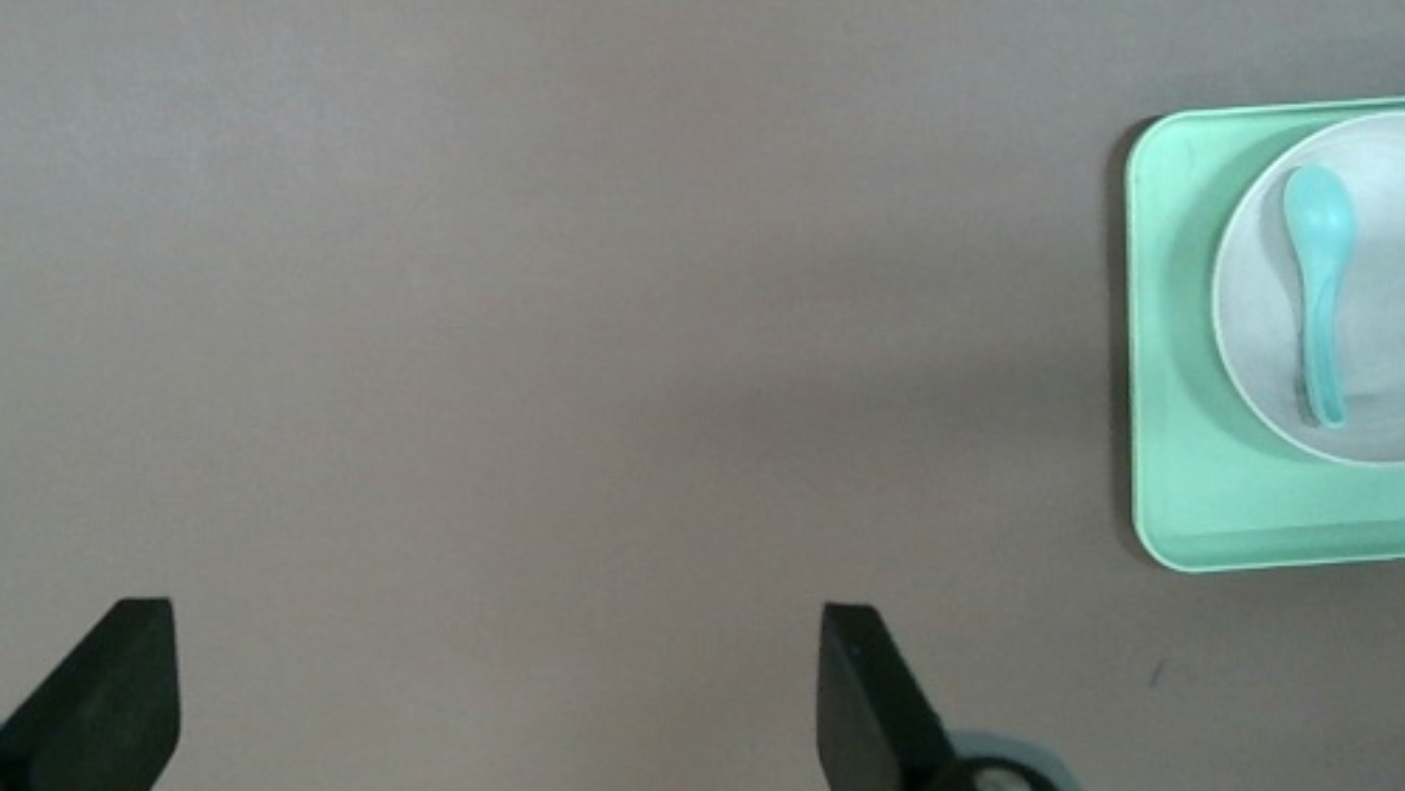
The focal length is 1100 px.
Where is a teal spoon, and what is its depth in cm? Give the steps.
Position in the image: (1319, 206)
Opposite edges: (1320, 167), (1320, 423)
Size in pixels = 423 - 167 = 256 px
True size ≈ 14.4 cm
Distance from the camera = focal length * true size / size in pixels = 1100 * 14.4 / 256 = 61.9 cm
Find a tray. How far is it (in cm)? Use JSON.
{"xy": [1229, 496], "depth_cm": 62.8}
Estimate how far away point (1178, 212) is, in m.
0.616
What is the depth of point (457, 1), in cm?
61.1
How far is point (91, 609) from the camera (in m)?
0.634
